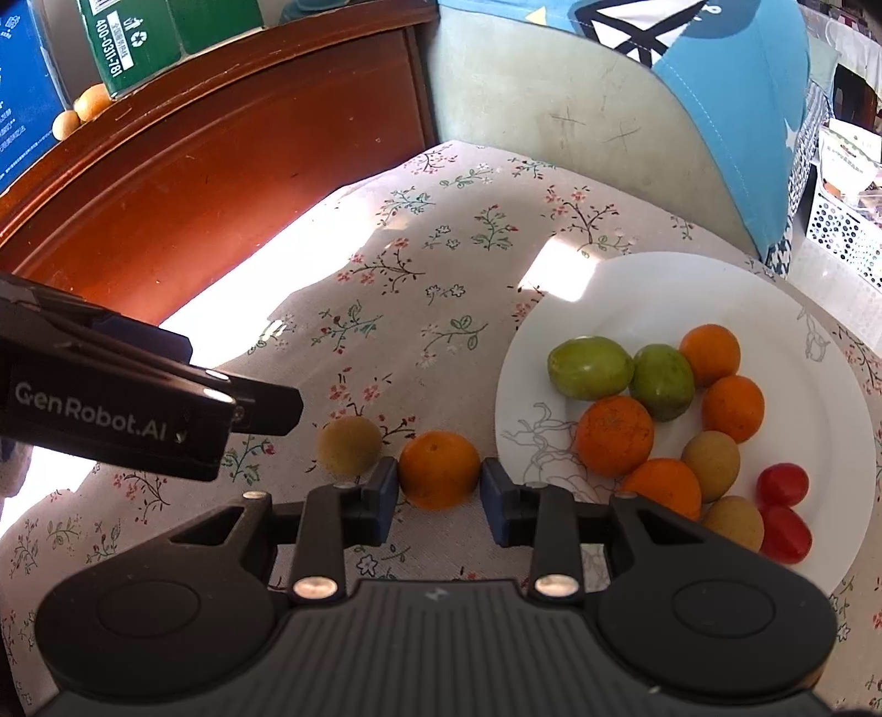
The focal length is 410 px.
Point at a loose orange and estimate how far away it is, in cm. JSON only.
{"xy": [439, 469], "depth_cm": 13.2}
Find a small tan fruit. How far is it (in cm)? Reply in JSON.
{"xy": [349, 444], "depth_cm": 16.7}
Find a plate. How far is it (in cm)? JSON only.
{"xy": [651, 287], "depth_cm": 19.9}
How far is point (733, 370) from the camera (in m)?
0.15
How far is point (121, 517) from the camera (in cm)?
17.7
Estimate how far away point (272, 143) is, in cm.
26.7
